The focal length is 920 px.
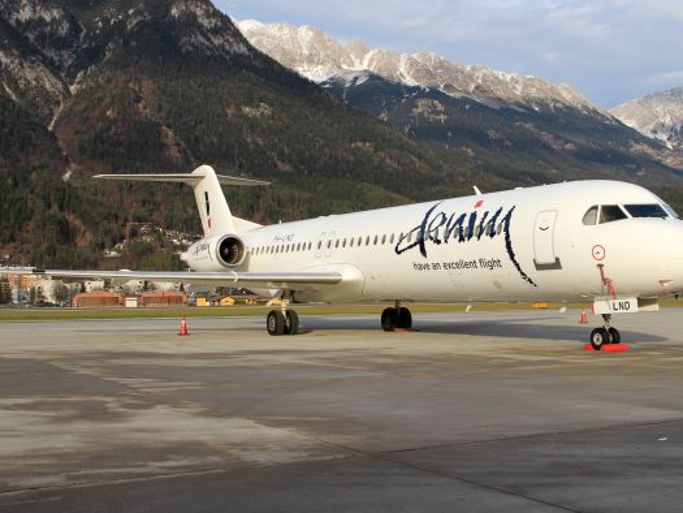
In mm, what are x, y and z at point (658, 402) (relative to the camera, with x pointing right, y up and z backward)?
(3867, -1783, -11291)

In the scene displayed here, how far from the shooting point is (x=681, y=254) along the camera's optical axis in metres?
18.2

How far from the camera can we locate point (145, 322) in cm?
4365

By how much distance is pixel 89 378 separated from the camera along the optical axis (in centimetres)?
1503

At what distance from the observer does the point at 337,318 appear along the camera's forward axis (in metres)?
45.2

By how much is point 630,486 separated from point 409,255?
60.7ft

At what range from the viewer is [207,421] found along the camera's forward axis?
1010cm

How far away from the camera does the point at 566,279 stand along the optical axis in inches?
795

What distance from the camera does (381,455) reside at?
8.04m

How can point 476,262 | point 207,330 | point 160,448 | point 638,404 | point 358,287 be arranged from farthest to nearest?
point 207,330
point 358,287
point 476,262
point 638,404
point 160,448

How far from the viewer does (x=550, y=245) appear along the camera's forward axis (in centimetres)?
2041

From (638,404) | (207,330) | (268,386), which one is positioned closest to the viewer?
(638,404)

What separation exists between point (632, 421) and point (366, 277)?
17.8 meters

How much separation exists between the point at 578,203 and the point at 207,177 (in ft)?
66.9

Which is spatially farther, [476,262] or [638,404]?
[476,262]

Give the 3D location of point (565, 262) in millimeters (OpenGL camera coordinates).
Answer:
(4872, -127, -20133)

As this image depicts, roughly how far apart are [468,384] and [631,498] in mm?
7138

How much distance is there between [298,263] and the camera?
3116 centimetres

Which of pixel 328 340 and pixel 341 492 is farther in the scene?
pixel 328 340

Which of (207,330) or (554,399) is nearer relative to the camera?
(554,399)

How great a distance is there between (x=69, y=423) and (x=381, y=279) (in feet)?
56.7

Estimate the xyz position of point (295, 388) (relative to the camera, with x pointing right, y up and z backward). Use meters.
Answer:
(-0.65, -1.90, -13.27)

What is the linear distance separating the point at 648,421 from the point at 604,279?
990 centimetres
